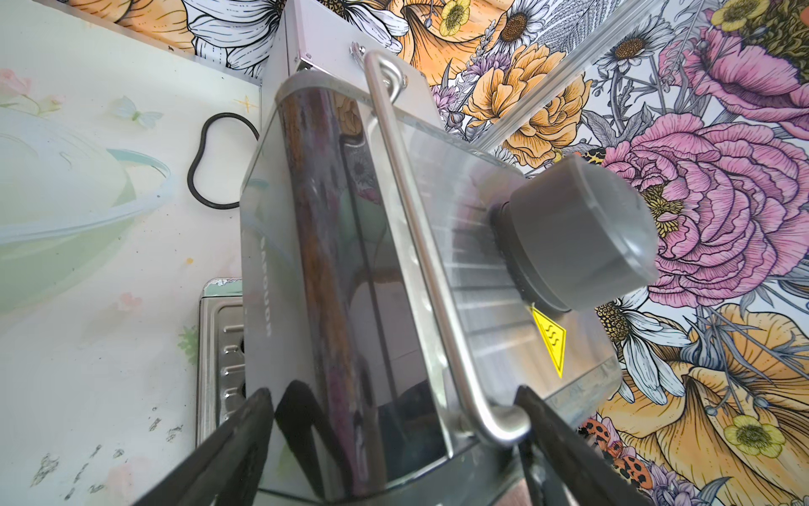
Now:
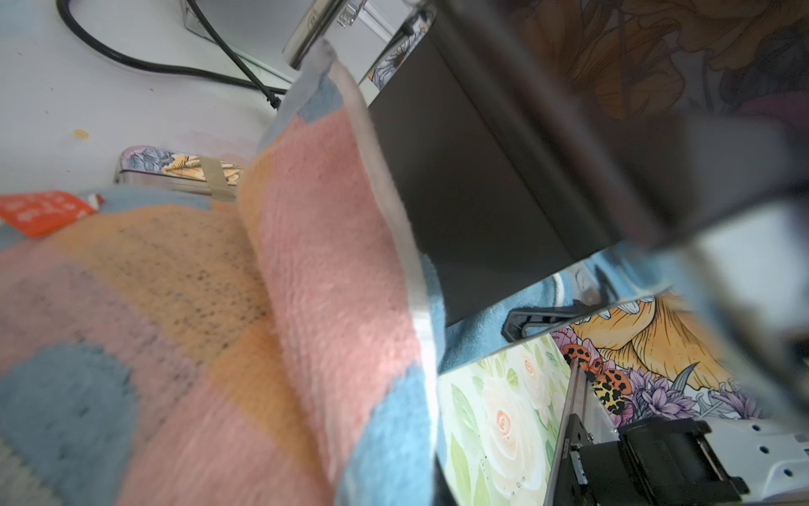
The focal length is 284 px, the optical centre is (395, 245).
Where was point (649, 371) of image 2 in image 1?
[673, 471]
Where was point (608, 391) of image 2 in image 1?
[626, 479]
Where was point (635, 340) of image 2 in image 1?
[660, 432]
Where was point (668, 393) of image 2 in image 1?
[694, 501]
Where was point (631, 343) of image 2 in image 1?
[655, 435]
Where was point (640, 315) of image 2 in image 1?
[668, 407]
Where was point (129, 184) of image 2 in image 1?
[208, 297]
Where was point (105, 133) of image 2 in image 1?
[202, 259]
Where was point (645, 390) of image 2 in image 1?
[667, 490]
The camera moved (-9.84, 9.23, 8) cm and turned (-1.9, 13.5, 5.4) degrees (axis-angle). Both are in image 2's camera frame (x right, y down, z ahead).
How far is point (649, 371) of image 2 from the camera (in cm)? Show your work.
In image 1: (673, 471)
Lens distortion: small, but non-square pixels can throw off triangulation
Estimated depth ≈ 57.3 cm
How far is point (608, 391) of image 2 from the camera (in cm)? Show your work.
In image 1: (626, 479)
Lens distortion: small, but non-square pixels can throw off triangulation
Estimated depth ≈ 61.2 cm
